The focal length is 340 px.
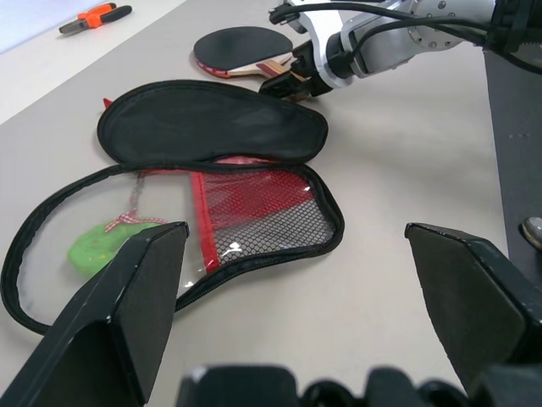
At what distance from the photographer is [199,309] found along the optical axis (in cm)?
24.2

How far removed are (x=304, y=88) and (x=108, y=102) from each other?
0.844 feet

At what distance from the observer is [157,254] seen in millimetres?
79

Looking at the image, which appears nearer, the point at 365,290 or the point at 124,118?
the point at 365,290

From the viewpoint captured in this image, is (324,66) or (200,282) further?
(324,66)

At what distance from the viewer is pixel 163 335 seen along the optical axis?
8.1cm

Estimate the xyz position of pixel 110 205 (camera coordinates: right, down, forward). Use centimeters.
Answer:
(-15.4, 0.3, 31.7)

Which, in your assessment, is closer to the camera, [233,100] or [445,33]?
[445,33]

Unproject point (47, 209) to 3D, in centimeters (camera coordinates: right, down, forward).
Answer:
(-21.1, 0.7, 31.2)

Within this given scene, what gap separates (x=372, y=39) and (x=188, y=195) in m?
0.225

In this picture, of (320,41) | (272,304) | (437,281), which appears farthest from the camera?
(320,41)

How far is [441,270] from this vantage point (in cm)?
8.4

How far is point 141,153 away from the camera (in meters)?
0.361

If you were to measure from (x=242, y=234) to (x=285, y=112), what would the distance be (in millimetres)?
183

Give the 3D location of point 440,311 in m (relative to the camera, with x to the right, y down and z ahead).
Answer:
(0.042, 0.028, 0.084)

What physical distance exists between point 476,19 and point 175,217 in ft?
0.949

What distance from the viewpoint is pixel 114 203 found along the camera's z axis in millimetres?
319

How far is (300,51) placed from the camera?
1.207 feet

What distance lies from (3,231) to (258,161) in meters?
0.246

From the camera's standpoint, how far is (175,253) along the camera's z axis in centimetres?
9.6

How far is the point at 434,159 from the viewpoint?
1.091ft

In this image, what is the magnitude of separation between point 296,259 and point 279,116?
198 mm

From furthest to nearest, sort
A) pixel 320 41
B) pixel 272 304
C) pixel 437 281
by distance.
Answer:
pixel 320 41, pixel 272 304, pixel 437 281
